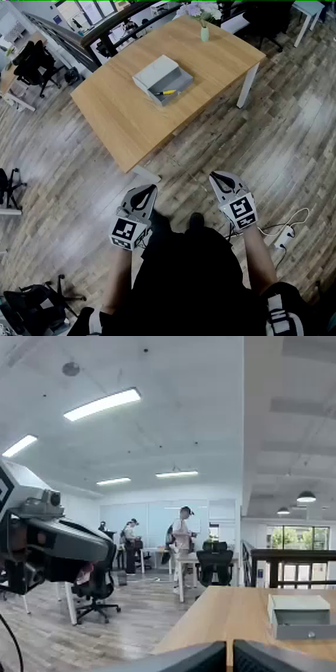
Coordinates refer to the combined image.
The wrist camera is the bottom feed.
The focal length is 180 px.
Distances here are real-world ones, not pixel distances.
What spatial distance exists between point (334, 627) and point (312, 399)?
3937mm

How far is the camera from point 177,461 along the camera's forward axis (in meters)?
5.882

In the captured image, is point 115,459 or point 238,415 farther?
point 115,459

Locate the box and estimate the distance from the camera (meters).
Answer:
(305, 614), 0.446 meters

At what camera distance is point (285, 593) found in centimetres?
79.8

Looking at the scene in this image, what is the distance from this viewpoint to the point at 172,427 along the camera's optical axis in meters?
4.458

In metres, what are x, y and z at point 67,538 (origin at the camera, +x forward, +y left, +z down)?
(0.205, 0.116, 0.034)

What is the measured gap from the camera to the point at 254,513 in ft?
19.856

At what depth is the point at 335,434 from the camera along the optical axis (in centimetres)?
295.6

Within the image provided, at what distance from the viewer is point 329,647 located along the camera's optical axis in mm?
265

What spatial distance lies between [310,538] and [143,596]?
19.481 ft

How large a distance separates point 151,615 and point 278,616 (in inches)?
89.61

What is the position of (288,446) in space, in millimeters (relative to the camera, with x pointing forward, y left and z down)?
(3975, -2928, -1664)

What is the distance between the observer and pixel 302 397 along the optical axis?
8.623ft

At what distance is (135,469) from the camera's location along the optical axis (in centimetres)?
640.5

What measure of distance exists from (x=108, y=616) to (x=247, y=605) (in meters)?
2.338

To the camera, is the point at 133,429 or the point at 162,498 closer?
the point at 133,429

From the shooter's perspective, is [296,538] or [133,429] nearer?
[133,429]
